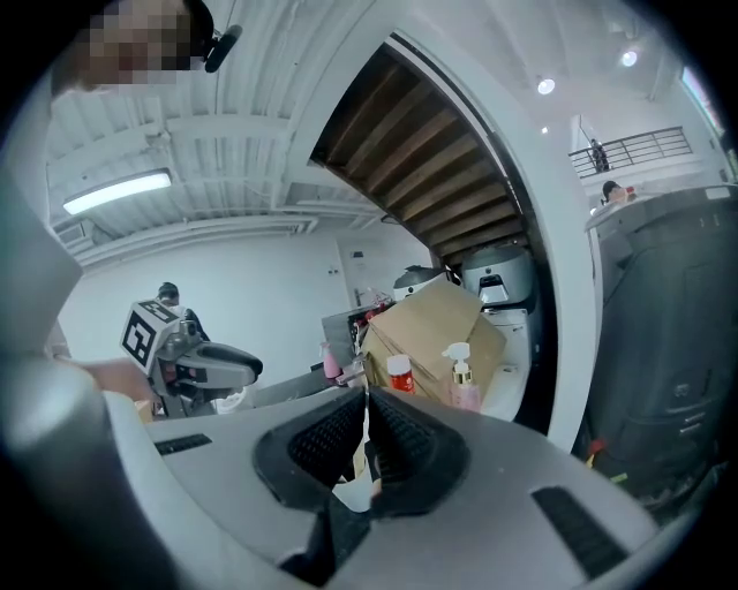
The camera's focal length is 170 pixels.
Find the distance between the surface at 492,160 and the camera. About 1.09 metres
Does the surface at 371,140 appear closer to the camera than the surface at 432,254 in this picture? Return a boolean. True
Could you estimate how far the surface at 236,250 is from the camera? About 2.13 metres
Please compute the straight-line distance between the surface at 492,160 and the surface at 432,254. About 1.58 metres
Estimate how far from the lens the surface at 392,159 is. About 1.43 metres
